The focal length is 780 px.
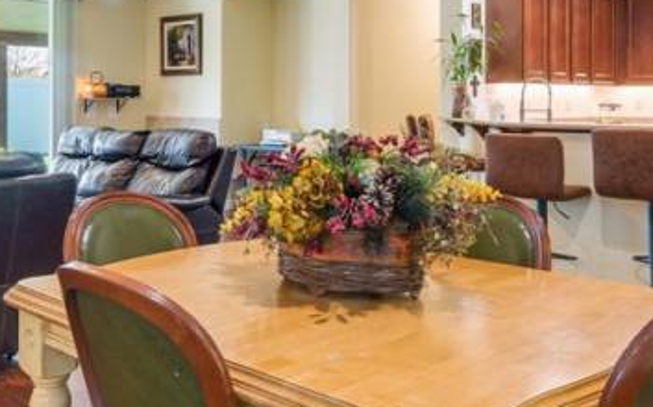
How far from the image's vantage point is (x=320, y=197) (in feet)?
5.31

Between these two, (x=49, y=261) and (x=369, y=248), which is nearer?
(x=369, y=248)

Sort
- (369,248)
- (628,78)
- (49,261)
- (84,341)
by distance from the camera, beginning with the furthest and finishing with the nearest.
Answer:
1. (628,78)
2. (49,261)
3. (369,248)
4. (84,341)

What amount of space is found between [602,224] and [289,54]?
4.46 metres

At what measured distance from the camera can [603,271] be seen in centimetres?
439

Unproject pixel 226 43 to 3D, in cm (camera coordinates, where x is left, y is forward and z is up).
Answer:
(98, 757, 158)

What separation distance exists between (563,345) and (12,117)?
23.1 ft

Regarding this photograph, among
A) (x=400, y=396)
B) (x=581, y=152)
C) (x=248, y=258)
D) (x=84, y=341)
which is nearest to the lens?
(x=400, y=396)

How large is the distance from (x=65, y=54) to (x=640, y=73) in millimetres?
5540

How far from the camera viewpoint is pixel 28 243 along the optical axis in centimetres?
347

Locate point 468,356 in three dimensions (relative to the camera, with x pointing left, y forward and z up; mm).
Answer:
(-243, 1359, -256)

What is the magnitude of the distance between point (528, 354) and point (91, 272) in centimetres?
75

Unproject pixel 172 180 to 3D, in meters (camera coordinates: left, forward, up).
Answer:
(1.06, 5.41, 0.17)

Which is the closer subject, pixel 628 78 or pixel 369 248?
pixel 369 248

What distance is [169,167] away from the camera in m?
5.58

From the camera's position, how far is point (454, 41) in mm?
5635

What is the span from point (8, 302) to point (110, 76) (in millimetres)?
6517

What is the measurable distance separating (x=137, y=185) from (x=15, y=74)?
2735 millimetres

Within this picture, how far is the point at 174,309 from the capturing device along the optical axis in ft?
4.01

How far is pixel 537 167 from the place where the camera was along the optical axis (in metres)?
4.13

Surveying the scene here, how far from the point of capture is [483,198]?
70.3 inches

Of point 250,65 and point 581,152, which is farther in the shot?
point 250,65

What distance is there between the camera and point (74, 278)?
1.32 metres
